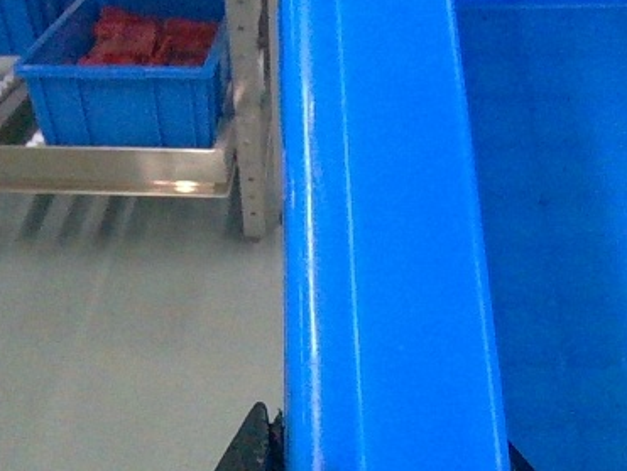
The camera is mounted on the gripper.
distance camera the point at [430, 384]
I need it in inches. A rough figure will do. Maybe 3 inches.
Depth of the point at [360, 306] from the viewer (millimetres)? 74 millimetres, roughly.
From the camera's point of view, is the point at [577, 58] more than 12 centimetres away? yes
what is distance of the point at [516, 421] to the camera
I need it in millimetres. Depth: 230 millimetres.
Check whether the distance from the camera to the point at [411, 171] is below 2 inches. no
